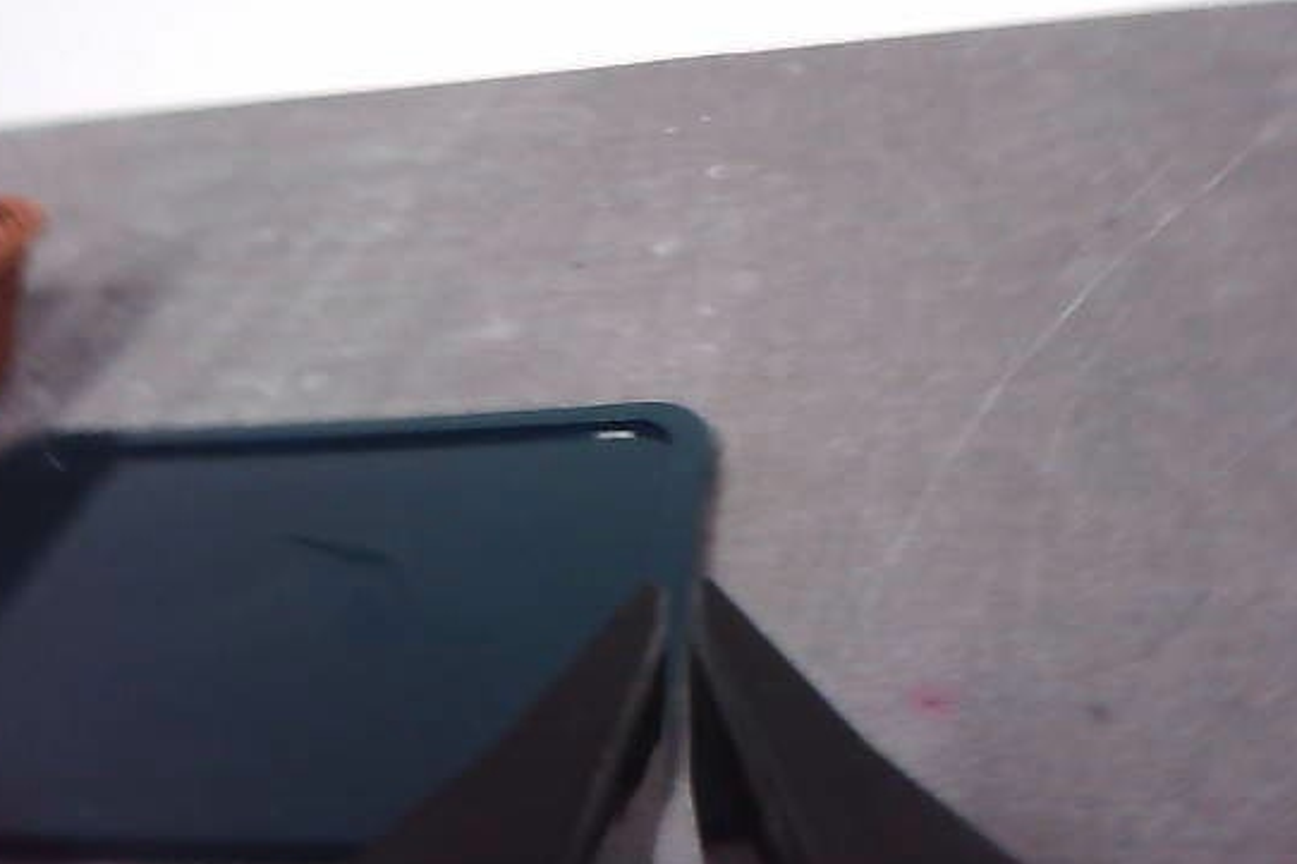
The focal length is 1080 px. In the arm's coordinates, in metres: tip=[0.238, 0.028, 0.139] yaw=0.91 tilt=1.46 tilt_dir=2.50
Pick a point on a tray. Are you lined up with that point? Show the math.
Tray: pixel (273, 621)
Going straight down, the gripper lands: below the picture
Error right in the picture ≈ -0.138 m
Error up in the picture ≈ 0.145 m
Picture right, in the arm's axes = (cos(yaw), sin(yaw)) = (cos(0.91), sin(0.91)) = (0.614, 0.790)
Picture up, in the arm's axes = (-sin(yaw), cos(yaw)) = (-0.790, 0.614)
Move = error right × picture right + error up × picture up = -0.138 × (0.614, 0.790) + 0.145 × (-0.790, 0.614) = (-0.199, -0.020) m
New position = tip + move = (0.238, 0.028) + (-0.199, -0.020) = (0.039, 0.008) m
Length of the move = √((-0.199)² + (-0.020)²) = 0.200 m
Lined up (within 0.02 m)? 0.200 ≥ 0.02, so no
